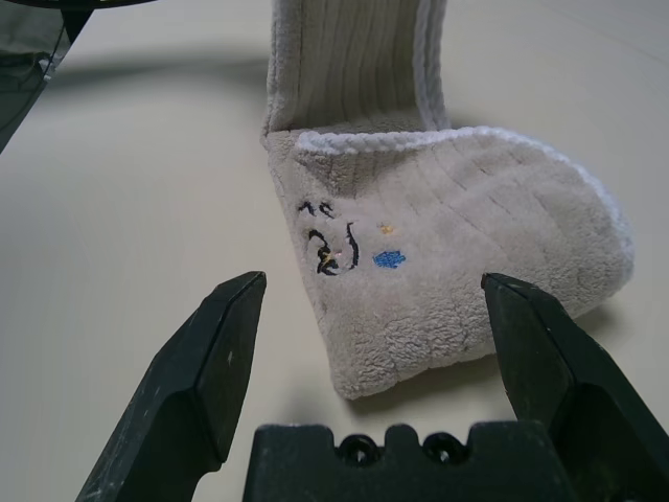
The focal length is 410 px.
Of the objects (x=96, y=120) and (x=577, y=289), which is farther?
(x=96, y=120)

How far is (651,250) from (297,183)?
0.192 metres

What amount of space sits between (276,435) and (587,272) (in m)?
0.136

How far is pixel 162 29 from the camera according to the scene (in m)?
0.421

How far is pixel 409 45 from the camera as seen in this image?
25.0 cm

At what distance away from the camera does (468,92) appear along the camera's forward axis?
0.347m

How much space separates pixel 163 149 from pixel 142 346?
5.89 inches

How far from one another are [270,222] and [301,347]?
7.8 centimetres

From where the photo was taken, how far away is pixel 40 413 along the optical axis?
14.2cm

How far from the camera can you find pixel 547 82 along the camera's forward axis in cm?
37.3

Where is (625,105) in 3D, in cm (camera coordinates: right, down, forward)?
(25.3, -12.7, 34.6)

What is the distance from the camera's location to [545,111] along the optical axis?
330 mm

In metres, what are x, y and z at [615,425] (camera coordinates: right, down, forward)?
(0.049, 0.029, 0.069)

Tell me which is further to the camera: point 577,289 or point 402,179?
point 402,179

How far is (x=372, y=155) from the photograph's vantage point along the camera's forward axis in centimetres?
20.3

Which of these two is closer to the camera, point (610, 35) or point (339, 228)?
point (339, 228)

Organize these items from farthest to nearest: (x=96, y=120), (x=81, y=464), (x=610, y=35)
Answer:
(x=610, y=35) > (x=96, y=120) > (x=81, y=464)

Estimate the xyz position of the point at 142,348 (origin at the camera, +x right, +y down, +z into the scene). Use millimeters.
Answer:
(-74, 38, 162)

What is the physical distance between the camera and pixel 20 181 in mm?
234

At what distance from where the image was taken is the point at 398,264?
15.8 centimetres

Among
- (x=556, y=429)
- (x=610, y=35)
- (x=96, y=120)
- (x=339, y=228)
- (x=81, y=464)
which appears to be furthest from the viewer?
(x=610, y=35)

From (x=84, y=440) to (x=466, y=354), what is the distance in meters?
0.135

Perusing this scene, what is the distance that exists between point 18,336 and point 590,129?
38.0 cm
